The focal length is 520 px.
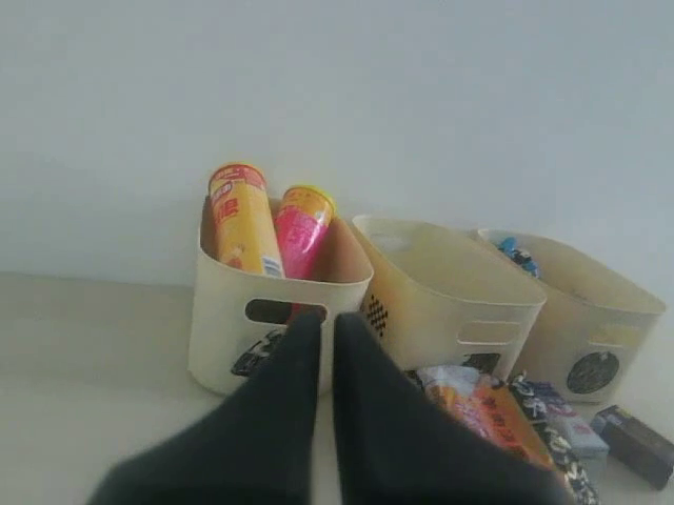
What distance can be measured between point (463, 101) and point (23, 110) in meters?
0.52

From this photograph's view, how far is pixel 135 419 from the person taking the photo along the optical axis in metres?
0.47

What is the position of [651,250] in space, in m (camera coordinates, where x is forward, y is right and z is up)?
(0.867, 0.525, -0.036)

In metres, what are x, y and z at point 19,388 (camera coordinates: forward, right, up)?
(0.472, -0.283, -0.144)

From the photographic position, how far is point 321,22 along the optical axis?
0.59 m

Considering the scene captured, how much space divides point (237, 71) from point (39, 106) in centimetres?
21.7

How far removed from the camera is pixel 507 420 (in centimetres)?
49.8

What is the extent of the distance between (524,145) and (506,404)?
1.218 ft

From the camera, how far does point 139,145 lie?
0.61 m

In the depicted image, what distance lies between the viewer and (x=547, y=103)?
703 millimetres

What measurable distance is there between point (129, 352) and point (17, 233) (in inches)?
8.48

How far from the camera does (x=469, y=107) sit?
0.68 meters

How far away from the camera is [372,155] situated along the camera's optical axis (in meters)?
0.68

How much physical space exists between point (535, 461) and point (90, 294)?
53.2 centimetres

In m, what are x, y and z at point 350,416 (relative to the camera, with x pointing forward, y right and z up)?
(0.083, 0.003, -0.030)

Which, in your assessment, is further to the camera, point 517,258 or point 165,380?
point 517,258

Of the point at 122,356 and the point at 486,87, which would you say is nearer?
the point at 122,356

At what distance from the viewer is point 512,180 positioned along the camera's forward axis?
2.453 ft

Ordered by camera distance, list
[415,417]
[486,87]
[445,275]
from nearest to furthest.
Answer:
[415,417] → [486,87] → [445,275]

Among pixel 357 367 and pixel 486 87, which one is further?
pixel 486 87

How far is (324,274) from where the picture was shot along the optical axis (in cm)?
64.1

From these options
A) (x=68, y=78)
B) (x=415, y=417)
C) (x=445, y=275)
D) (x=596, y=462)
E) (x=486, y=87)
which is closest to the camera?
(x=415, y=417)

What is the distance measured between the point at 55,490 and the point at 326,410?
247 millimetres
